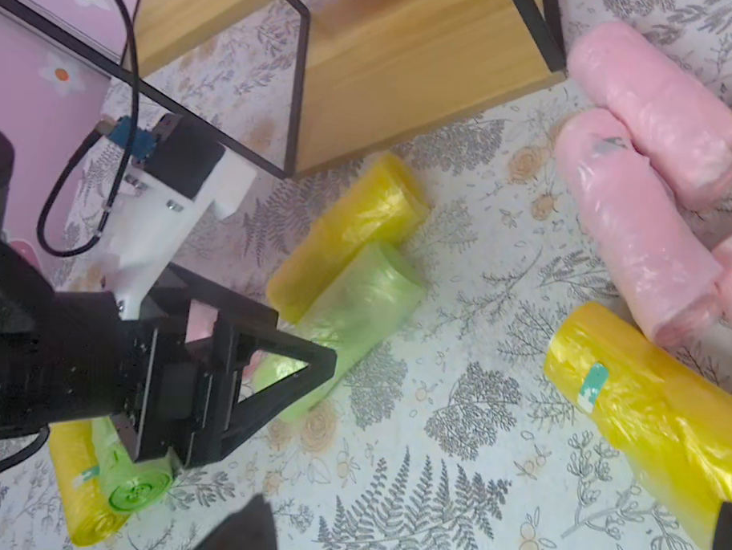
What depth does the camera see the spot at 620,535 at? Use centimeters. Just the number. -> 29.0
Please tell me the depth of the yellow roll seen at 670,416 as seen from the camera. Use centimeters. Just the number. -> 24.7
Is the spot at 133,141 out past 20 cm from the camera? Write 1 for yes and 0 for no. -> 1
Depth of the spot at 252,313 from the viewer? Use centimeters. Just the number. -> 29.9
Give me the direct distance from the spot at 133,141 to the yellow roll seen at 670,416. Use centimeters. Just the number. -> 29.0
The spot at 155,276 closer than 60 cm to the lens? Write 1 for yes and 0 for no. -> 1
